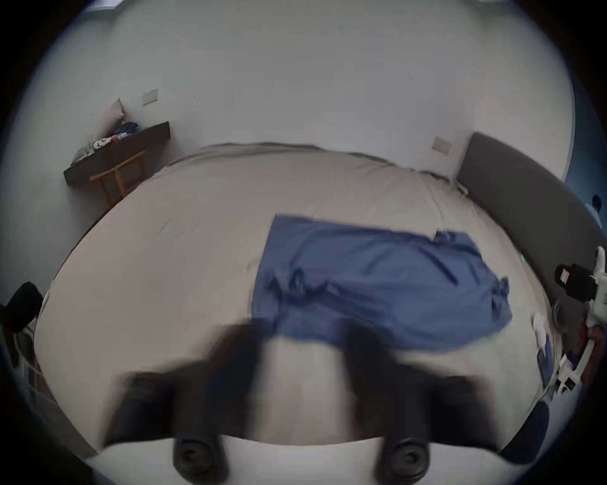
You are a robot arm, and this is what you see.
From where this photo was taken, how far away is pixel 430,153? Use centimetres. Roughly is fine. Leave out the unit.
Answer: 99
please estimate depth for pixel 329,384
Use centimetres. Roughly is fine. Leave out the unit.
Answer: 19
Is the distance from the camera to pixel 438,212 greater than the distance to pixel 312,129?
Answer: no
